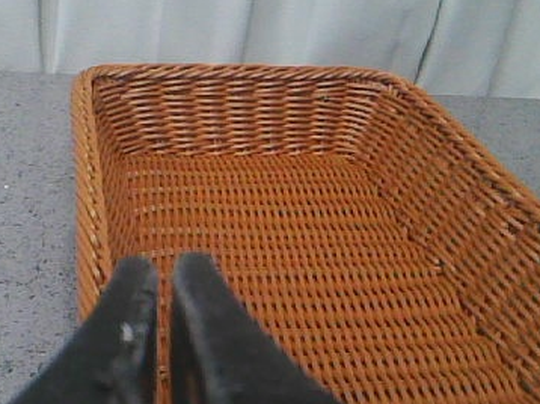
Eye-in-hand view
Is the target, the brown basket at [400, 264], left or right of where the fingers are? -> Right.
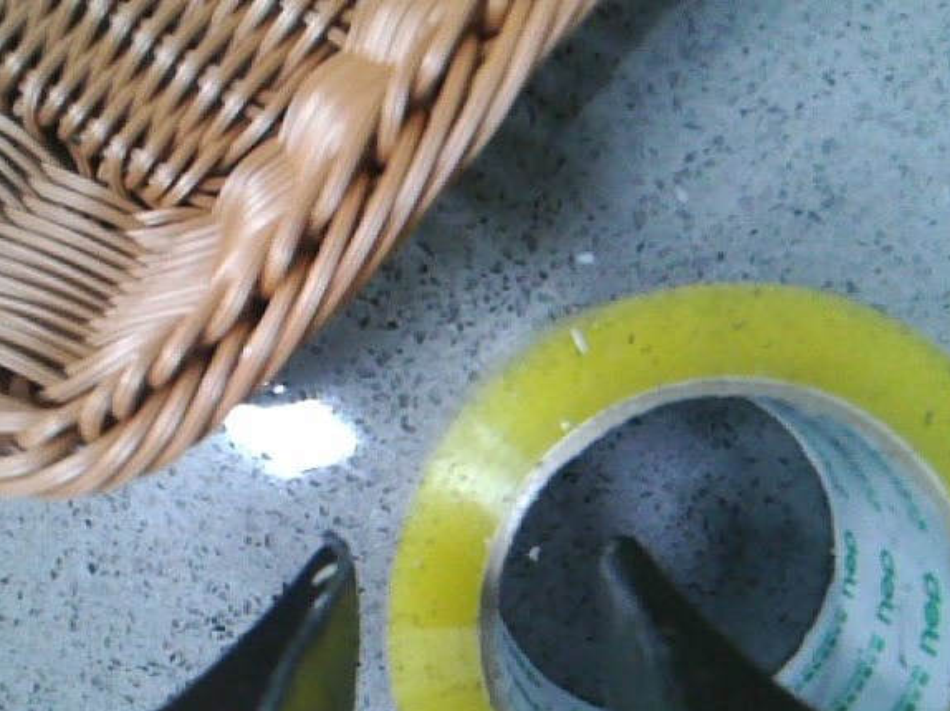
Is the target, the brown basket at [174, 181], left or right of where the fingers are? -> Left.
